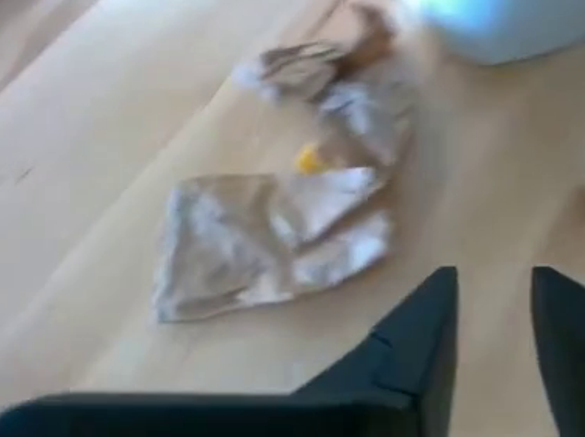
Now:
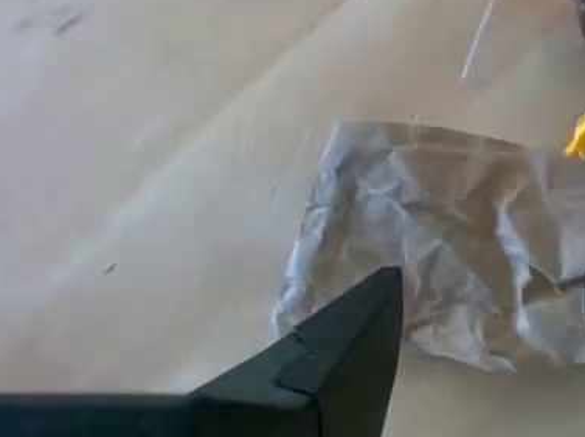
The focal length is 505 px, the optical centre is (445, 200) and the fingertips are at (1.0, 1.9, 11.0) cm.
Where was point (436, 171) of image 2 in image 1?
[229, 197]
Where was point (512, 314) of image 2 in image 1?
[291, 268]
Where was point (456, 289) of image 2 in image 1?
[258, 263]
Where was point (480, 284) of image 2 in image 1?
[270, 256]
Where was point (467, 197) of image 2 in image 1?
[250, 208]
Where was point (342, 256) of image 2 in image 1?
[187, 259]
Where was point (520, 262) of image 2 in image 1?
[290, 238]
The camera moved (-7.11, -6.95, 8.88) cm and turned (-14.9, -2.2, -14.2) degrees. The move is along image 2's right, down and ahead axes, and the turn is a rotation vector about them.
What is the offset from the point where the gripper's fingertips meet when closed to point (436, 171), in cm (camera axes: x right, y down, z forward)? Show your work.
Same point in image 1: (229, 197)
Lens distortion: small
With the camera's turn undone = (229, 197) rotated by (14.9, 2.2, 14.2) degrees = (266, 11)
Parallax in x = 266 - 436 = -170 px
Pixels from centre = 266 - 445 = -179 px
Depth = (focal length * move right - pixels from centre * move ahead) / parallax = (505 * (-7.11) - (-179) * 8.88) / (-170) = (-3590.55 - (-1589.52)) / (-170) = -2001.03 / (-170) = 11.8 cm
Right of the camera = (x - centre x) * depth / focal length = (436 - 445) * 11.8 / 505 = -0.2 cm
Down from the camera = (y - centre y) * depth / focal length = (171 - 200) * 11.8 / 505 = -0.7 cm
Offset = (right, down, depth) - fingertips = (-0.2, -0.7, 11.8) - (1.0, 1.9, 11.0) = (-1.2, -2.6, 0.8) cm
Would closing now pinch that exact spot? no
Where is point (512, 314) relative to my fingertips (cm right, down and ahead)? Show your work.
Same point in image 1: (291, 268)
Lens distortion: small
With the camera's turn undone = (291, 268) rotated by (14.9, 2.2, 14.2) degrees = (315, 100)
Parallax in y = 100 - 314 = -214 px
Pixels from centre = 100 - 200 = -100 px
Depth = (focal length * move down - pixels from centre * move ahead) / parallax = (505 * (-6.95) - (-100) * 8.88) / (-214) = (-3509.75 - (-888)) / (-214) = -2621.75 / (-214) = 12.3 cm
Right of the camera = (x - centre x) * depth / focal length = (512 - 445) * 12.3 / 505 = 1.6 cm
Down from the camera = (y - centre y) * depth / focal length = (314 - 200) * 12.3 / 505 = 2.8 cm
Offset = (right, down, depth) - fingertips = (1.6, 2.8, 12.3) - (1.0, 1.9, 11.0) = (0.6, 0.9, 1.3) cm
Would closing now pinch that exact spot? maybe
